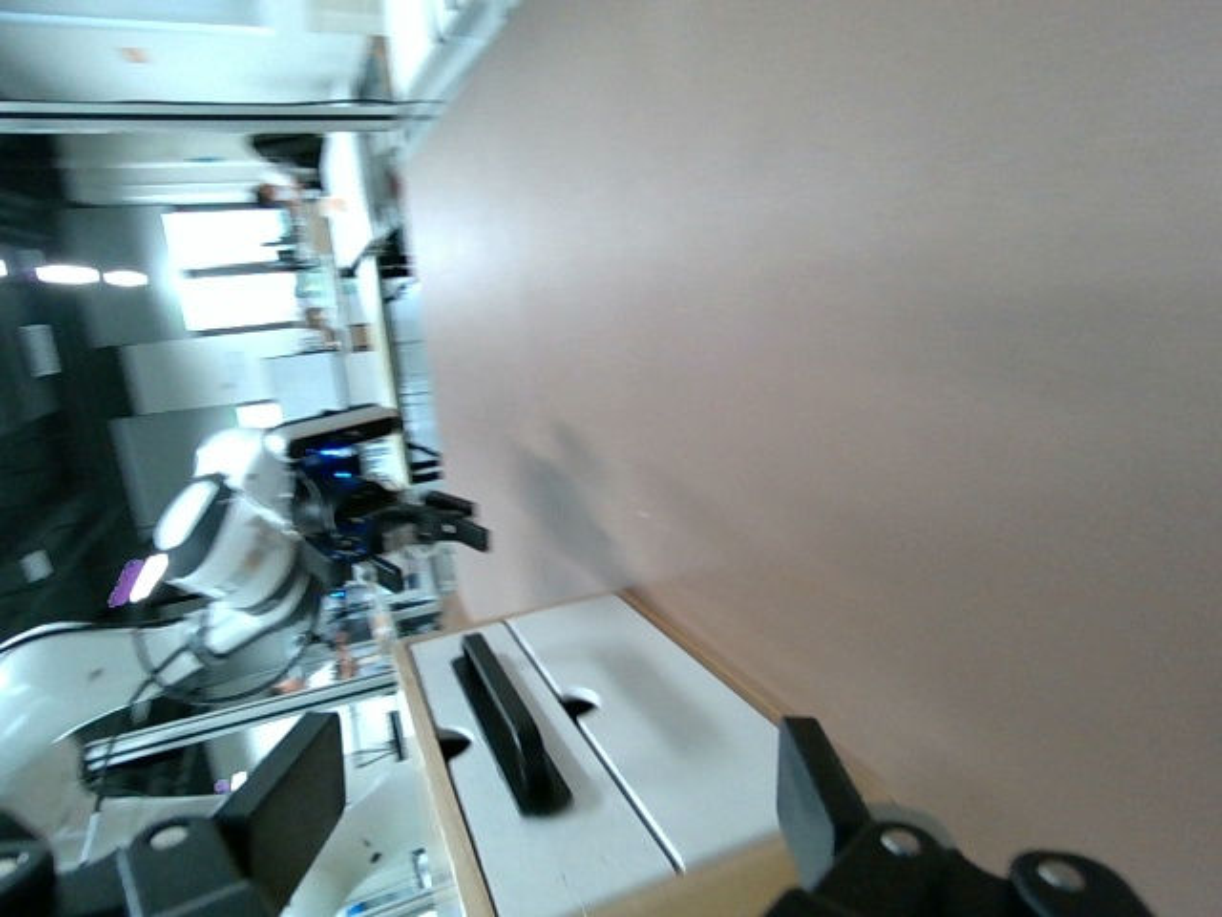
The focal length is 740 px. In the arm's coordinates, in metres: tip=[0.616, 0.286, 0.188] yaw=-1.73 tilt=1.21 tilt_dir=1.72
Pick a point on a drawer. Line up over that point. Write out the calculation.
Drawer: pixel (631, 728)
Going straight down, the gripper lands at: (1143, 556)
Offset right in the image ≈ -0.200 m
Offset up in the image ≈ -0.208 m
Image right, in the arm's axes = (cos(yaw), sin(yaw)) = (cos(-1.73), sin(-1.73)) = (-0.159, -0.987)
Image up, in the arm's axes = (-sin(yaw), cos(yaw)) = (0.987, -0.159)
Move = offset right × image right + offset up × image up = -0.200 × (-0.159, -0.987) + (-0.208) × (0.987, -0.159) = (-0.173, 0.230) m
Goal = tip + move = (0.616, 0.286) + (-0.173, 0.230) = (0.443, 0.516) m
Distance to move = √((-0.173)² + 0.230²) = 0.288 m
Lined up to begin with (within 0.02 m)? 0.288 ≥ 0.02, so no
